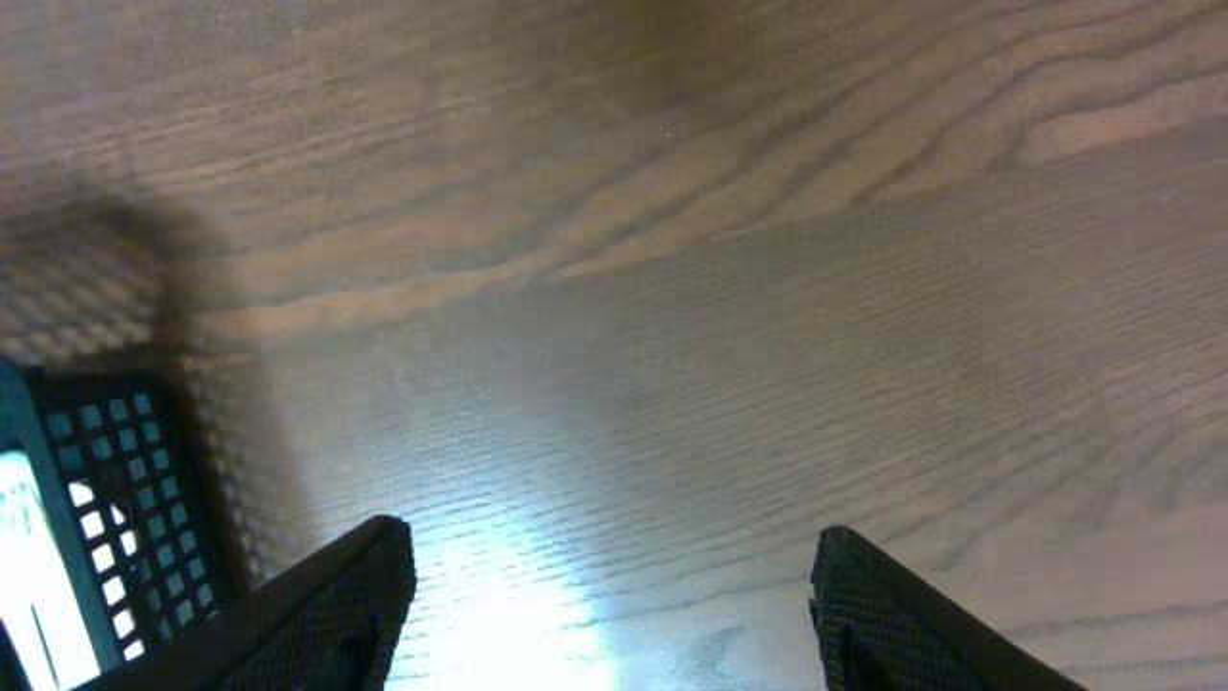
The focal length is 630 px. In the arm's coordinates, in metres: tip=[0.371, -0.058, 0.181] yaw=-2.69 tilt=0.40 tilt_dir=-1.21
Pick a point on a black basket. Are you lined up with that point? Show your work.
Black basket: pixel (91, 423)
Going straight down, the gripper lands at: (593, 405)
Offset right in the image: about -0.185 m
Offset up in the image: about 0.000 m
Image right, in the arm's axes = (cos(yaw), sin(yaw)) = (cos(-2.69), sin(-2.69)) = (-0.900, -0.436)
Image up, in the arm's axes = (-sin(yaw), cos(yaw)) = (0.436, -0.900)
Move = offset right * image right + offset up * image up = -0.185 * (-0.900, -0.436) + 0.000 * (0.436, -0.900) = (0.167, 0.081) m
New position = tip + move = (0.371, -0.058) + (0.167, 0.081) = (0.538, 0.023) m
Distance to move = sqrt(0.167^2 + 0.081^2) = 0.186 m
Lined up (within 0.02 m)? 0.186 >= 0.02, so no
